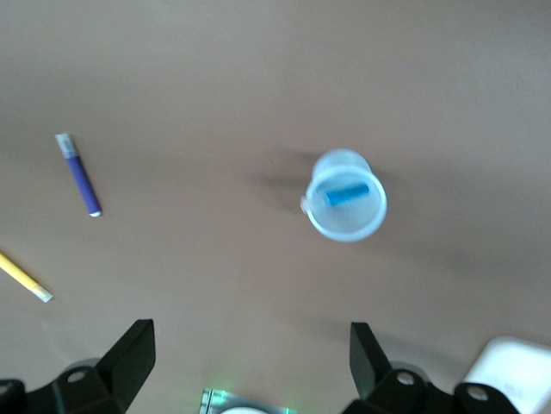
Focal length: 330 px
How far is the spot at pixel 469,34 from where the picture was taken?

38 cm

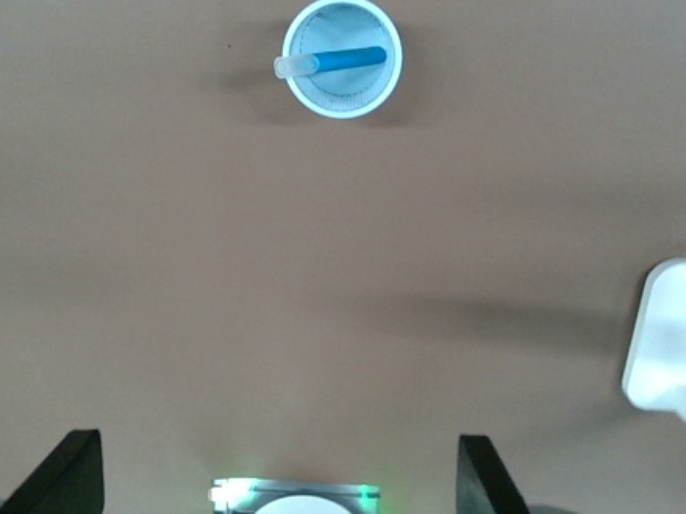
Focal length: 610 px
How far is the spot at pixel 252,133 from where the picture was taken?

56 cm

